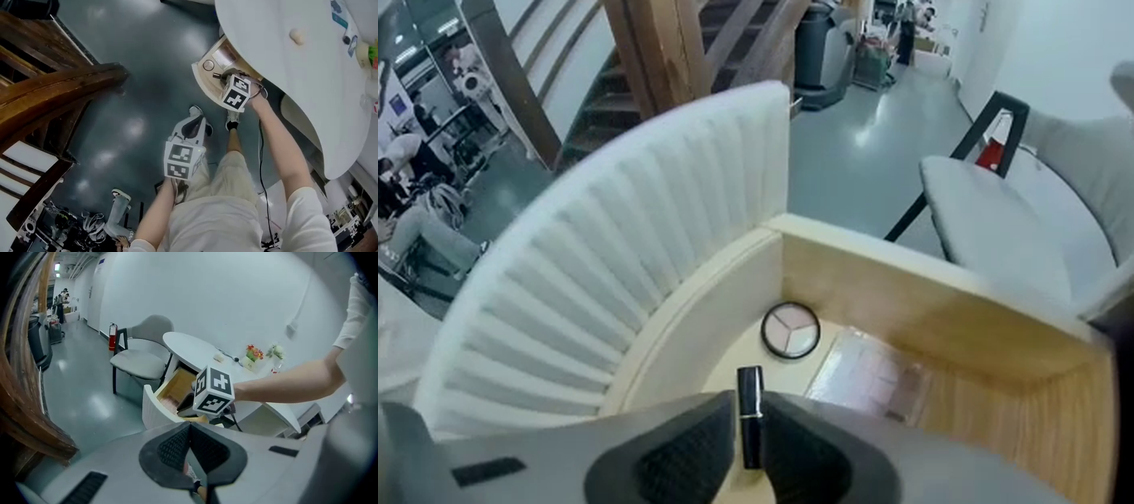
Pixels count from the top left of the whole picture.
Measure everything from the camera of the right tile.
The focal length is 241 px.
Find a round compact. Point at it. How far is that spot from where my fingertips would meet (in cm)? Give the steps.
Where the fingertips would meet: pixel (736, 386), depth ~ 10.7 cm
Round compact: pixel (790, 330), depth ~ 19.8 cm
Forward = object depth - fingertip depth = 19.8 - 10.7 = 9.1 cm
Right of the fingertips ~ 4.0 cm
Down from the fingertips ~ -0.4 cm
Distance = sqrt(forward**2 + right**2 + down**2) = sqrt(9.1**2 + 4.0**2 + (-0.4)**2) = 9.9 cm
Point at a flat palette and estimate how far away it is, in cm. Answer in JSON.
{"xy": [868, 381], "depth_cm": 17.7}
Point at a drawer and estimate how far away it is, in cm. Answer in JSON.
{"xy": [937, 297], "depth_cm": 12.2}
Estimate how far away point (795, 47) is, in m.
1.199
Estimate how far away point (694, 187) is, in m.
0.095
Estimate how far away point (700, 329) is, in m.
0.141
